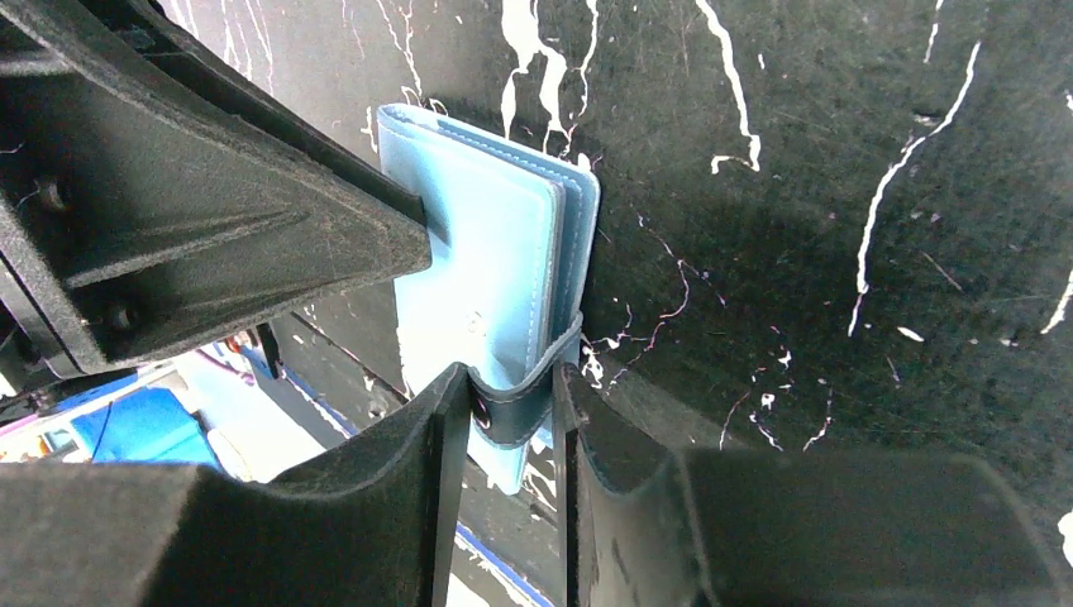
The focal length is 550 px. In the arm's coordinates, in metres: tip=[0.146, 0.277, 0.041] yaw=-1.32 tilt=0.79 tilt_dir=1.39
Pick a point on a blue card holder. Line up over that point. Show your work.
Blue card holder: at (490, 306)
Where the gripper would land: (508, 374)
Error right in the image: about -0.013 m
Error up in the image: about 0.013 m
Image right, in the arm's axes = (cos(yaw), sin(yaw)) = (cos(-1.32), sin(-1.32)) = (0.248, -0.969)
Image up, in the arm's axes = (-sin(yaw), cos(yaw)) = (0.969, 0.248)
Move = error right * image right + error up * image up = -0.013 * (0.248, -0.969) + 0.013 * (0.969, 0.248) = (0.009, 0.016) m
New position = tip + move = (0.146, 0.277) + (0.009, 0.016) = (0.155, 0.293) m
Length of the move = sqrt(0.009^2 + 0.016^2) = 0.018 m
Lined up before moving (within 0.02 m)? 0.018 < 0.02, so yes
